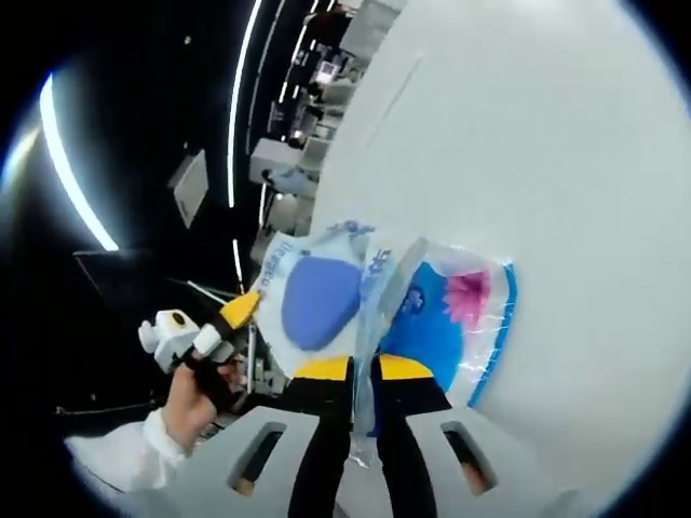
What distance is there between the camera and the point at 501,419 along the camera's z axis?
6.9 centimetres

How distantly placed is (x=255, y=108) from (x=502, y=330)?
6394mm

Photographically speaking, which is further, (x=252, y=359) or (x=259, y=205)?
(x=259, y=205)

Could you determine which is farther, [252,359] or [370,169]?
[252,359]

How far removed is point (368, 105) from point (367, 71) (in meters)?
0.379

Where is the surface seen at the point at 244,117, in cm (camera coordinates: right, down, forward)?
(-268.0, -321.0, 424.0)

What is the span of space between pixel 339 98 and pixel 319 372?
115.72 inches

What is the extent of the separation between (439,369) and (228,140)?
517.6cm

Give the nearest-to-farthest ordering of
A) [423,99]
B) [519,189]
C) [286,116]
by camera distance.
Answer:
[519,189] < [423,99] < [286,116]

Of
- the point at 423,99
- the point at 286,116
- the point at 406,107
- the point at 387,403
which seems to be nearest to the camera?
the point at 387,403

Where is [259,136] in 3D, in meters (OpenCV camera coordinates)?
(-2.564, -3.037, 5.042)

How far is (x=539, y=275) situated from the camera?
0.255 ft

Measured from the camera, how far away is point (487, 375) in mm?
88

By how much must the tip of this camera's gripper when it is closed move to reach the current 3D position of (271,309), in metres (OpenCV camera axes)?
(-0.100, 0.003, 0.090)

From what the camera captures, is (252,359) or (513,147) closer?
(513,147)

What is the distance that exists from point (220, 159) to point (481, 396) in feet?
16.693

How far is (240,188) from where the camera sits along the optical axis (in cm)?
495.9

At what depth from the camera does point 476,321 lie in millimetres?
104

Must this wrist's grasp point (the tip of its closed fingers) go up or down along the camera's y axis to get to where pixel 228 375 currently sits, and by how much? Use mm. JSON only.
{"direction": "down", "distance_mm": 97}

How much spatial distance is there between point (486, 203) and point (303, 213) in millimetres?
4907

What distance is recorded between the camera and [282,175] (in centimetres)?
349.7

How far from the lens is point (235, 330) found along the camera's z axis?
0.215m

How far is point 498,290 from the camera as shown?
97mm

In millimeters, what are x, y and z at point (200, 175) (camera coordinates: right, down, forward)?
(-2459, -1205, 2807)

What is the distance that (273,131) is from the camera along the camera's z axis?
127.23 inches

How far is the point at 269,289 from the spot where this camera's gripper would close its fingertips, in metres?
0.149

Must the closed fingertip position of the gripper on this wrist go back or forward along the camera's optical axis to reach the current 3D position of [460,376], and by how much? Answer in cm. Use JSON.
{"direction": "back", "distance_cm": 2.6}
